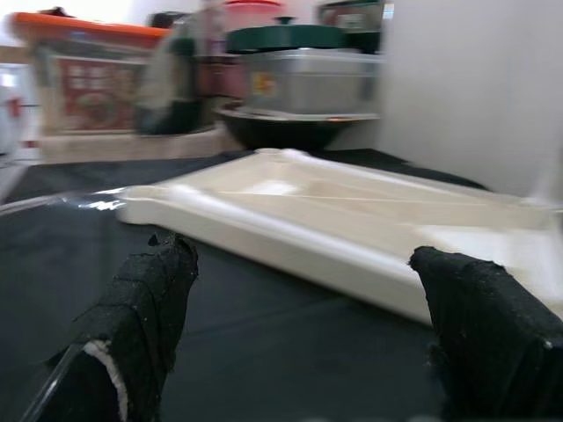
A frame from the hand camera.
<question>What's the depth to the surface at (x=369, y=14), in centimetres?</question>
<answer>84.0 centimetres.</answer>
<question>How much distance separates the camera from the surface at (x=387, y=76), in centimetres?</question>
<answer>84.7 centimetres.</answer>
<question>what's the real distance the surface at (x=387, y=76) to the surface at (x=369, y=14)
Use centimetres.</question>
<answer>15.1 centimetres.</answer>
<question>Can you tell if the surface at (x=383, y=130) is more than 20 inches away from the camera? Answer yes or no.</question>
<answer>Yes.</answer>
